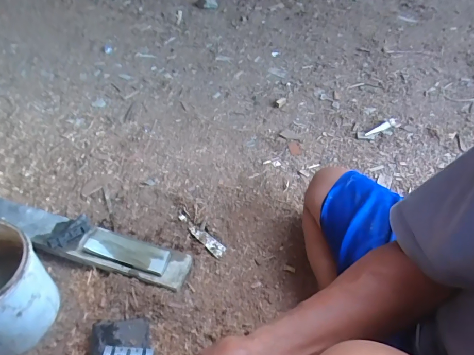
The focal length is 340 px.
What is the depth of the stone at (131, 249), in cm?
71.8
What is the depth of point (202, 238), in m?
0.784
